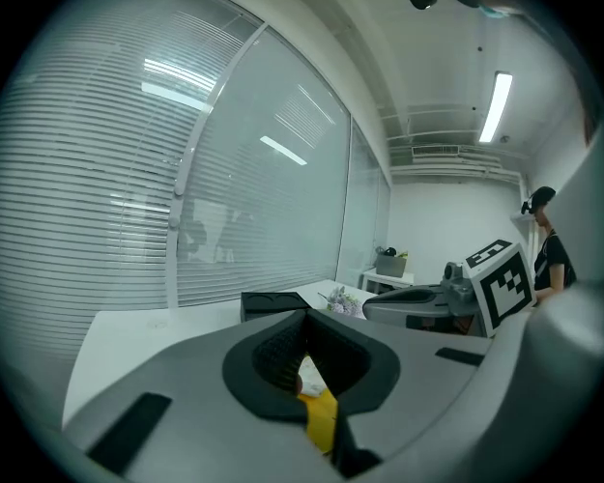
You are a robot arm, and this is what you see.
Which of the spot at pixel column 355, row 209 and the spot at pixel column 229, row 207 is at the greater distance from the camera? Use a full sentence.
=> Measured from the camera, the farther of the spot at pixel column 355, row 209 and the spot at pixel column 229, row 207 is the spot at pixel column 355, row 209.
Which would the camera see as farther away: the spot at pixel column 262, row 182 or the spot at pixel column 359, row 215? Use a full sentence.
=> Of the spot at pixel column 262, row 182 and the spot at pixel column 359, row 215, the camera is farther from the spot at pixel column 359, row 215.
distance from camera to the spot at pixel column 266, row 136 in cm? Use a full sentence.
=> Measured from the camera, the spot at pixel column 266, row 136 is 56 cm away.
Work out how far the spot at pixel column 364, row 180 is from the camera's viewpoint. (Unit: cm) Use a full sentence.
=> The camera depth at the spot at pixel column 364, row 180 is 145 cm.
Estimate the true distance between the spot at pixel column 229, row 207 and the spot at pixel column 199, row 241. (Unit: cm) Reply in plain English.
=> Straight-line distance, the spot at pixel column 229, row 207 to the spot at pixel column 199, row 241: 16 cm.
Let me check the distance from the spot at pixel column 364, row 180 to the spot at pixel column 262, row 182. (Unit: cm) Use a full sentence.
=> The distance separating the spot at pixel column 364, row 180 and the spot at pixel column 262, row 182 is roughly 129 cm.
